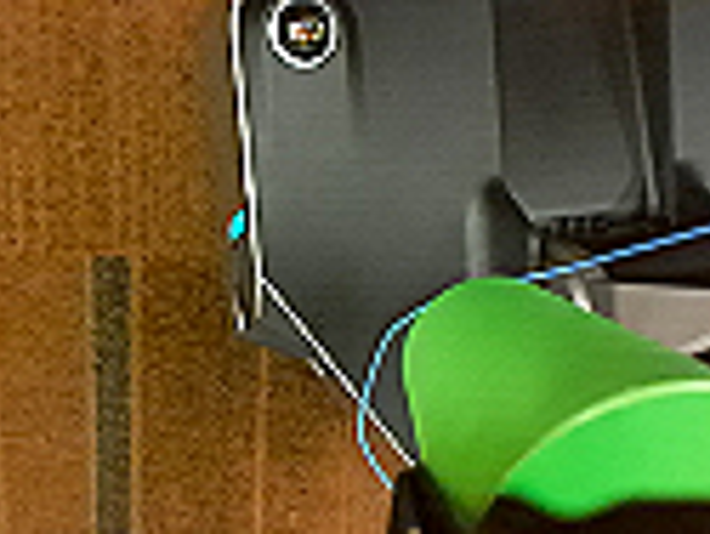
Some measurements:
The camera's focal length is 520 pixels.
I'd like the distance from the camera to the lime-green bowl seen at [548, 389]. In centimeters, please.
11.4 cm

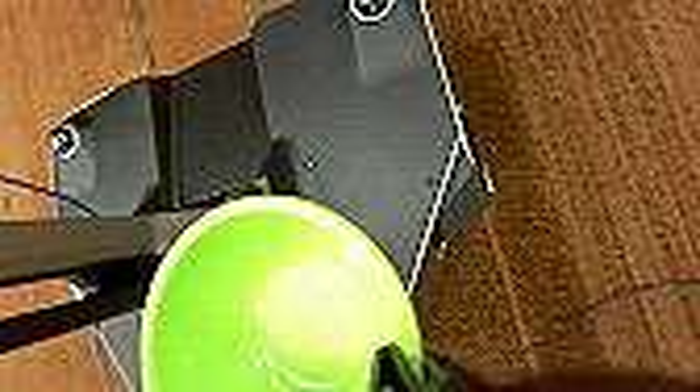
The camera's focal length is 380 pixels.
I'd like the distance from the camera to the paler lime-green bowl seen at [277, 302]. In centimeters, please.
16.4 cm

